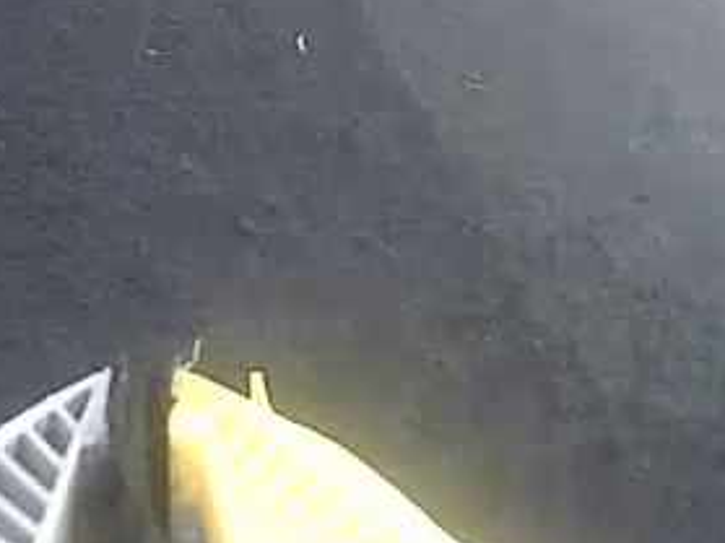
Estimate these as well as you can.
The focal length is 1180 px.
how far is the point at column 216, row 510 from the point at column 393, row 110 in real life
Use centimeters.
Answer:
Roughly 21.5 cm.
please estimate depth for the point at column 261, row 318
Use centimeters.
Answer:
Close to 25.6 cm.
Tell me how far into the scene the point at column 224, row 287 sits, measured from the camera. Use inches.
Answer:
Estimated at 10.1 in.
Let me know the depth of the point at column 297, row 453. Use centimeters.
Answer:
Estimated at 11.6 cm.
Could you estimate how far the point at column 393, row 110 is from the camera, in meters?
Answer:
Around 0.315 m.
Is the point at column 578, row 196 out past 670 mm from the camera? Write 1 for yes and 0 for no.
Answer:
0
